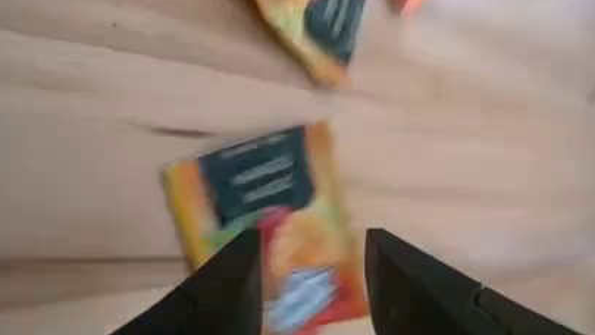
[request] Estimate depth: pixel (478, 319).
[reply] Pixel (478, 319) sits about 6.6 centimetres away.
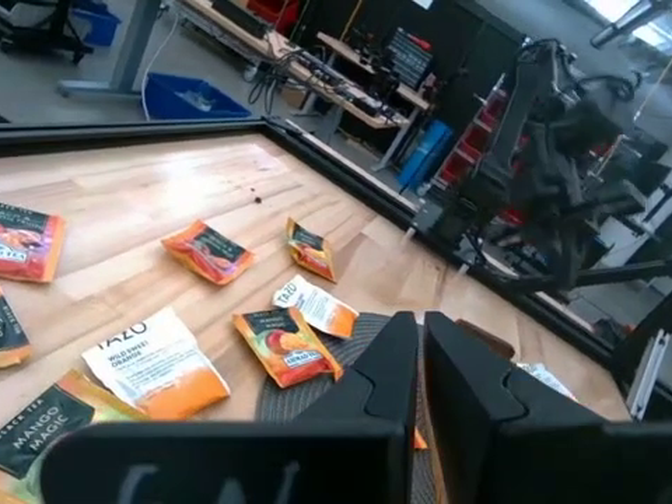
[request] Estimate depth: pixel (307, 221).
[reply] Pixel (307, 221) sits about 59.6 centimetres away.
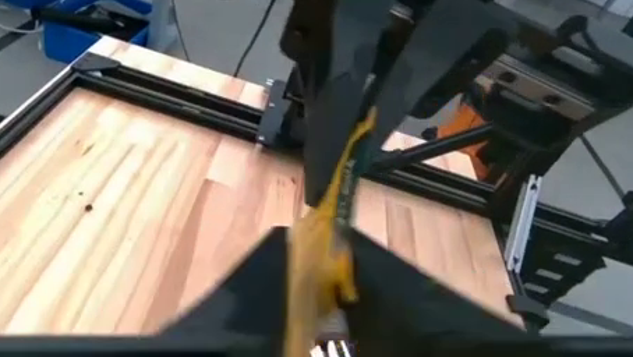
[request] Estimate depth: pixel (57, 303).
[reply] Pixel (57, 303) sits about 42.9 centimetres away.
